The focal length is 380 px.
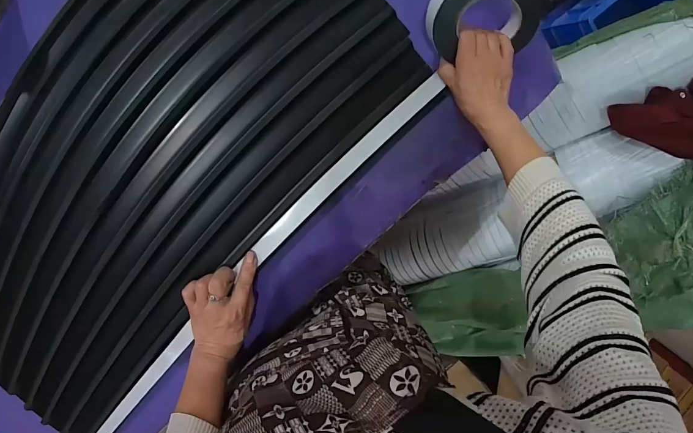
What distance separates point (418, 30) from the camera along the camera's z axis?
385 millimetres

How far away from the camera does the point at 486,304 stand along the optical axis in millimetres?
882

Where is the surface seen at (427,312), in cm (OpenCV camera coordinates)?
(22.1, 26.1, 99.3)

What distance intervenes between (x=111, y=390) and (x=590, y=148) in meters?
0.97

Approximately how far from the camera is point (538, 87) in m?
0.45

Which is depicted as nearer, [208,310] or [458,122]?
[208,310]

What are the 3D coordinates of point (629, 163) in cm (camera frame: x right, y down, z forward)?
(57.9, -12.6, 61.3)

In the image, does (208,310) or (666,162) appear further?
(666,162)

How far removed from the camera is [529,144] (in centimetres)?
36.1

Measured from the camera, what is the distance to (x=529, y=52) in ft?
1.39

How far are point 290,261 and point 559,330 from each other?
0.32 meters

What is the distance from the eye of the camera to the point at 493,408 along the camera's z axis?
0.671 ft

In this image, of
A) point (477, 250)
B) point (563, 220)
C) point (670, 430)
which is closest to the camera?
point (670, 430)

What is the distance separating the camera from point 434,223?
91.1cm

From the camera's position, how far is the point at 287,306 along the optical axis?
0.48m

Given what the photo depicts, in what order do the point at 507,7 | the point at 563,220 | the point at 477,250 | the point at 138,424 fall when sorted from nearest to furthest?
the point at 563,220 < the point at 507,7 < the point at 138,424 < the point at 477,250

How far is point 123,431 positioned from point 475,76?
707 mm

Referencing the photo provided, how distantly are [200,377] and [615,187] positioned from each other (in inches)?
31.72

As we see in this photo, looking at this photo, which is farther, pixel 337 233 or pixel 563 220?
pixel 337 233

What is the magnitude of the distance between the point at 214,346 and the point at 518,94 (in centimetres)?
48.6

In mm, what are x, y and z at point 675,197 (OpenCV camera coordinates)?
(655, -59, 540)

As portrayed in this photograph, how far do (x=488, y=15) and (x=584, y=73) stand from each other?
0.35 metres

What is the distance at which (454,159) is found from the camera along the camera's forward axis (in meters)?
0.45
